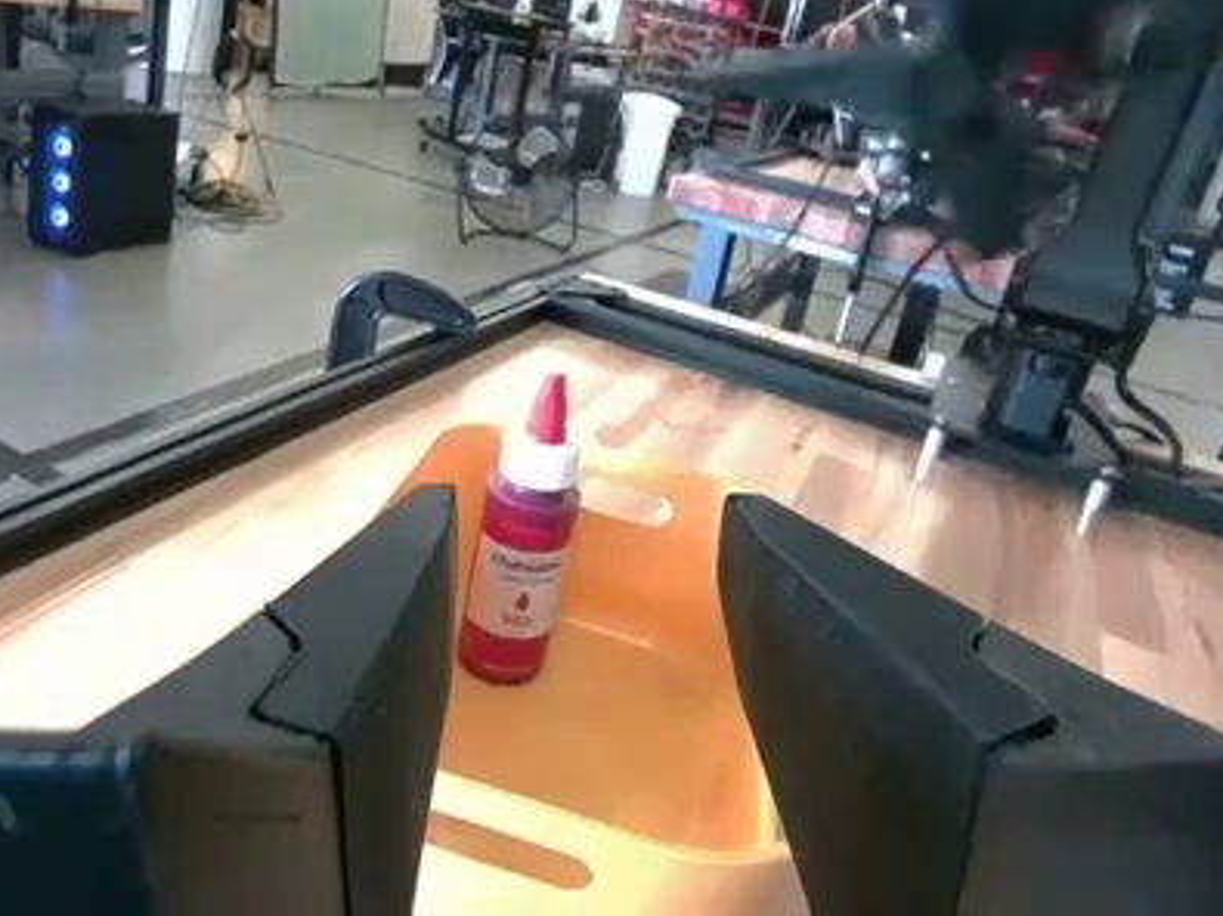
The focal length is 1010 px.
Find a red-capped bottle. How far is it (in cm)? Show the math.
Pixel: (534, 481)
Endpoints: (484, 520), (567, 536)
Apparent span = √((567 - 484)² + (536 - 520)²) = 85 px
Actual span ≈ 3.0 cm
Depth = focal length × actual span / apparent span = 1010 × 3.0 / 85 = 35.6 cm
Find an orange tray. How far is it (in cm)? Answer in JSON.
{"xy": [605, 796], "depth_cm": 34.2}
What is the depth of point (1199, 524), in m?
0.655
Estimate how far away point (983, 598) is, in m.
0.518
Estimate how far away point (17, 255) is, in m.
3.413
